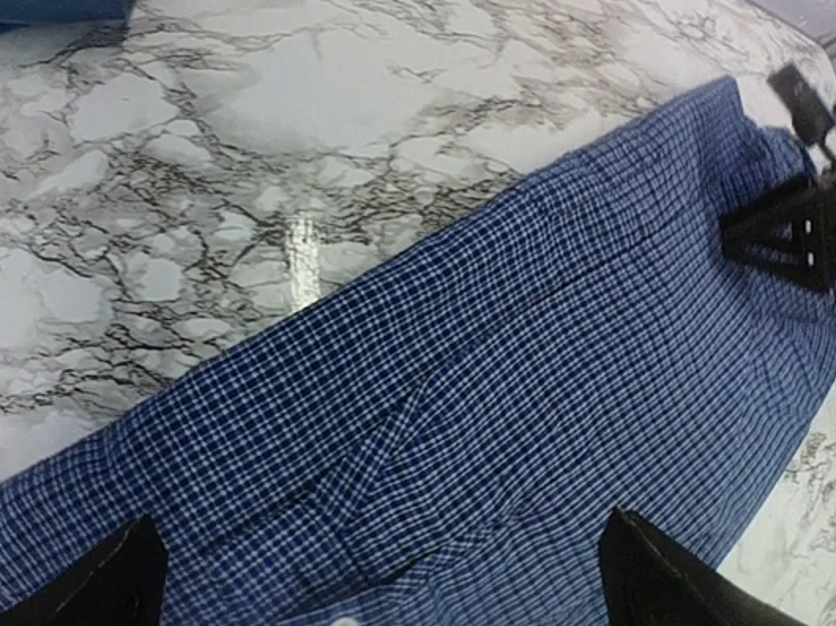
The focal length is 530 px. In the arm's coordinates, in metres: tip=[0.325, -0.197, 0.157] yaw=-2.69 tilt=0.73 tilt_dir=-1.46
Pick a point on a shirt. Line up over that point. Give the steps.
Shirt: pixel (401, 467)
Where the gripper would land: (294, 474)
Offset right in the image ≈ 0.049 m
Offset up in the image ≈ 0.002 m
Image right, in the arm's axes = (cos(yaw), sin(yaw)) = (cos(-2.69), sin(-2.69)) = (-0.900, -0.436)
Image up, in the arm's axes = (-sin(yaw), cos(yaw)) = (0.436, -0.900)
Move = offset right × image right + offset up × image up = 0.049 × (-0.900, -0.436) + 0.002 × (0.436, -0.900) = (-0.043, -0.023) m
Goal = tip + move = (0.325, -0.197) + (-0.043, -0.023) = (0.282, -0.220) m
Length of the move = √((-0.043)² + (-0.023)²) = 0.049 m
Lined up already (within 0.02 m)? 0.049 ≥ 0.02, so no
